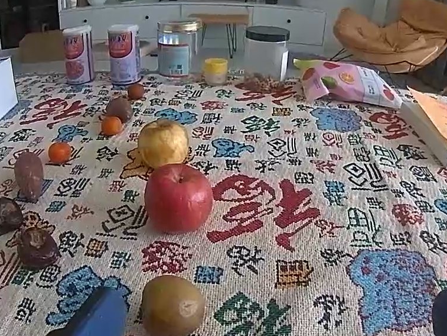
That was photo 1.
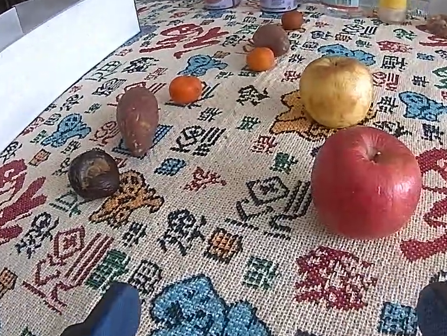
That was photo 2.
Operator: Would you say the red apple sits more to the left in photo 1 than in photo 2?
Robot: Yes
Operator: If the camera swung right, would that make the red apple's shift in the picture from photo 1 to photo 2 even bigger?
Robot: No
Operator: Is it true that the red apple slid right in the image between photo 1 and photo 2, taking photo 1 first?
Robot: Yes
